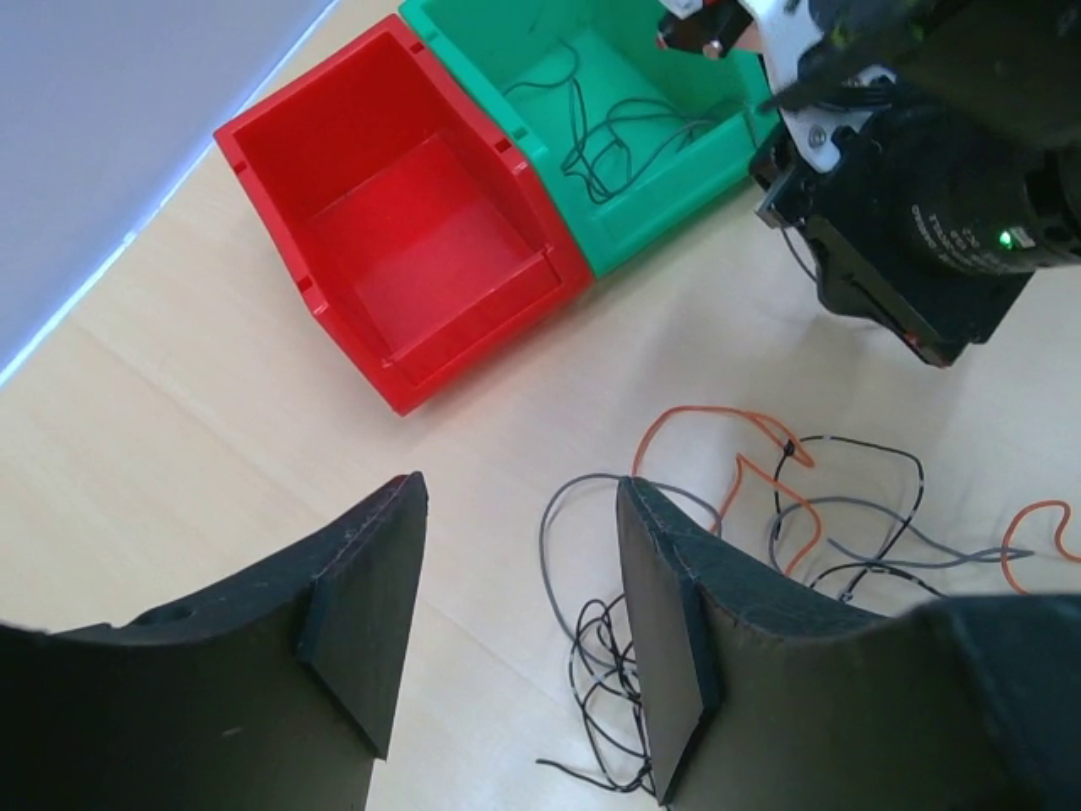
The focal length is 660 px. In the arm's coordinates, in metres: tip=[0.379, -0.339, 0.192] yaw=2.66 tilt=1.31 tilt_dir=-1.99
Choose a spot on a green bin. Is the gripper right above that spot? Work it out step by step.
Green bin: pixel (516, 51)
Where the gripper would land: (617, 596)
Gap right in the picture: about -0.042 m
Gap up in the picture: about 0.327 m
Picture right, in the arm's axes = (cos(yaw), sin(yaw)) = (cos(2.66), sin(2.66)) = (-0.886, 0.463)
Picture up, in the arm's axes = (-sin(yaw), cos(yaw)) = (-0.463, -0.886)
Move = gap right * picture right + gap up * picture up = -0.042 * (-0.886, 0.463) + 0.327 * (-0.463, -0.886) = (-0.114, -0.309) m
Goal = tip + move = (0.379, -0.339) + (-0.114, -0.309) = (0.265, -0.648) m
Length of the move = sqrt((-0.114)^2 + (-0.309)^2) = 0.329 m
Lined up (within 0.02 m)? 0.329 >= 0.02, so no
